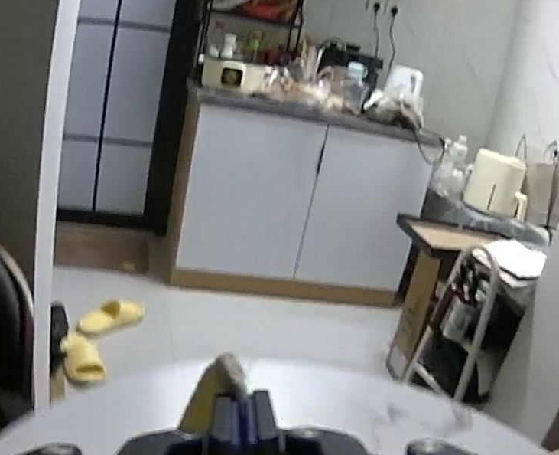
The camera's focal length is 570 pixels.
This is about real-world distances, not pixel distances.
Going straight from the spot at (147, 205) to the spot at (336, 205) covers 0.93 m.
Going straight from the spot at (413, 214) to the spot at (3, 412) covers 1.91 m.
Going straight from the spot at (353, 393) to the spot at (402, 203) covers 1.80 m.
